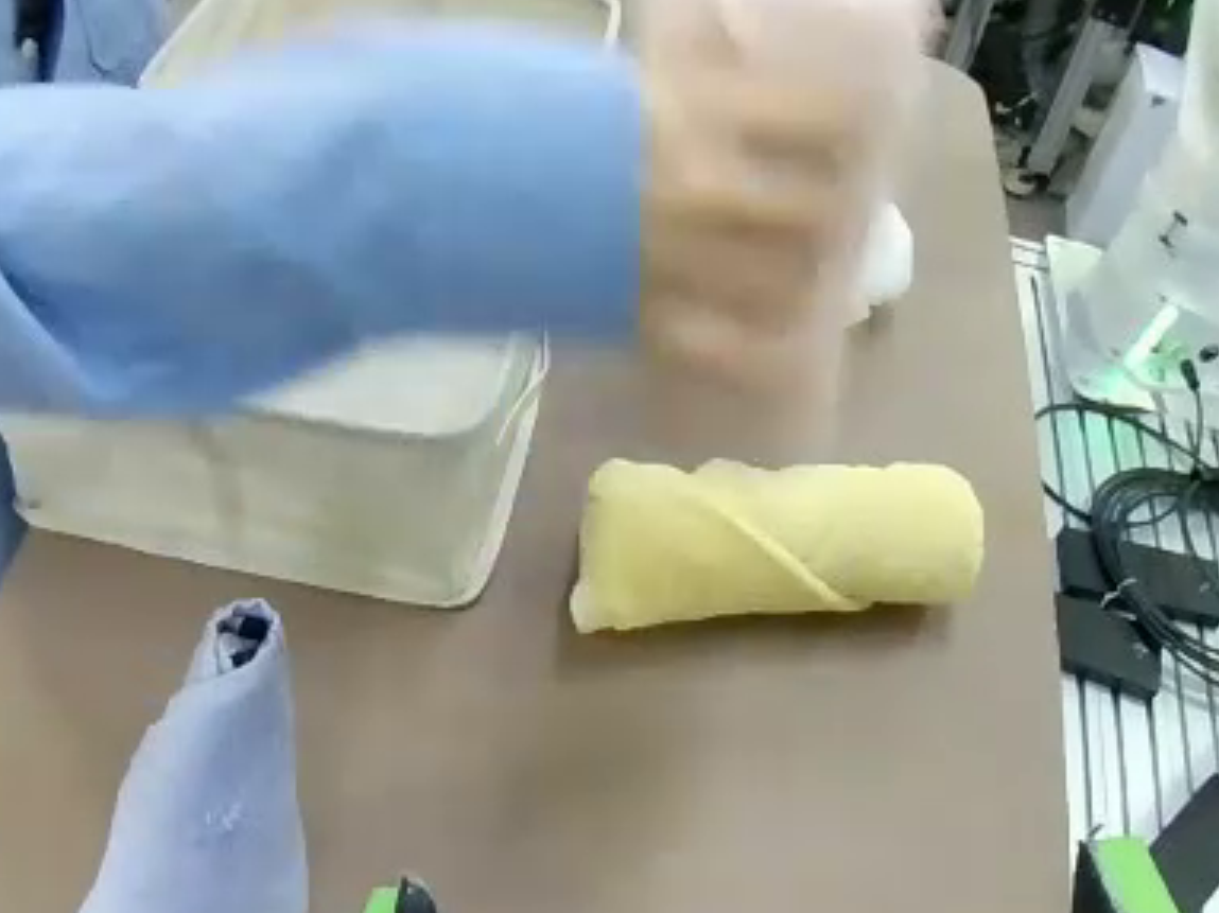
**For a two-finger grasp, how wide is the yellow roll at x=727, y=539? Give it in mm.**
73mm

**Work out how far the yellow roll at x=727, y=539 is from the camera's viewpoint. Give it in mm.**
573mm

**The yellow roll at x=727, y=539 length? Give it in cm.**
21.5cm

